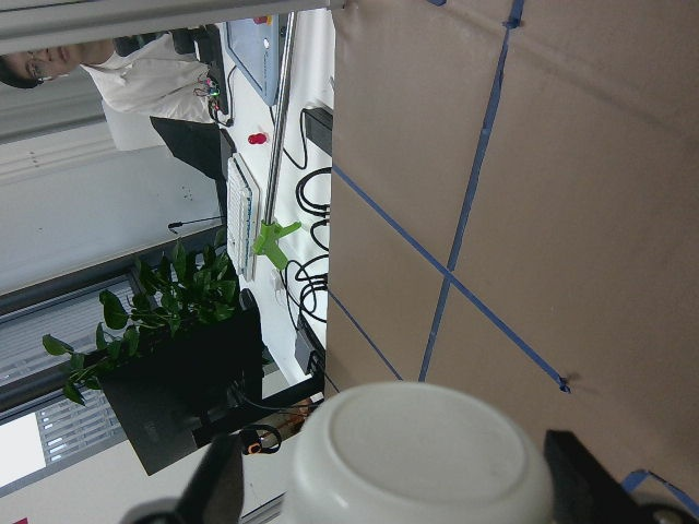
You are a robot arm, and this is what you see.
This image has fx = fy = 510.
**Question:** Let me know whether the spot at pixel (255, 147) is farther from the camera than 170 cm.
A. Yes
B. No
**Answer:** B. No

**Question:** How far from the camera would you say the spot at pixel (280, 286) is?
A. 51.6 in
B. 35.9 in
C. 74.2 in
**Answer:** A. 51.6 in

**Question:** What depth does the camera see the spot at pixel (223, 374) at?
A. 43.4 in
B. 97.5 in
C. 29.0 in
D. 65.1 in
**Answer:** A. 43.4 in

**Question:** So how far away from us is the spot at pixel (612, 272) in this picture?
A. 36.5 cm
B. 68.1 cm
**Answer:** A. 36.5 cm

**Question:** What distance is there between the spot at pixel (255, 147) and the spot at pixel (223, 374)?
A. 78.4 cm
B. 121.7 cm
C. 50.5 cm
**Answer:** C. 50.5 cm

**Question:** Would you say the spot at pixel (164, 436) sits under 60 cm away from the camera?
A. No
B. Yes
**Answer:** A. No

